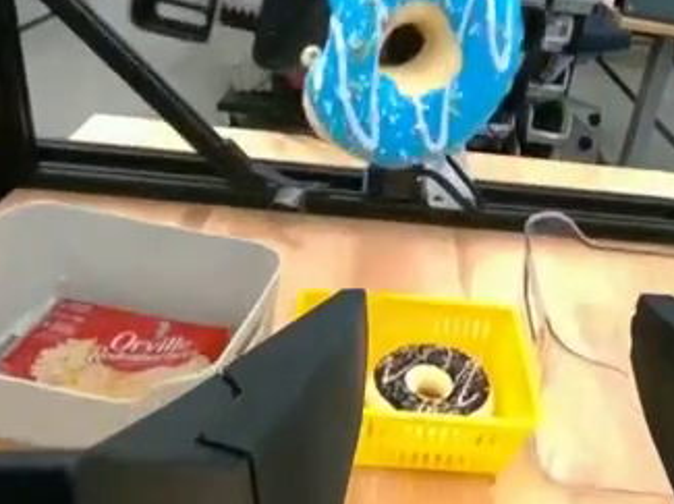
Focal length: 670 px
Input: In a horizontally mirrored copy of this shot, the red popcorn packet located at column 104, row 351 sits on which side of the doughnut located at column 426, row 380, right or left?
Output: Right.
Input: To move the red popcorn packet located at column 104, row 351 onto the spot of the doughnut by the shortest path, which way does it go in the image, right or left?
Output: Right.
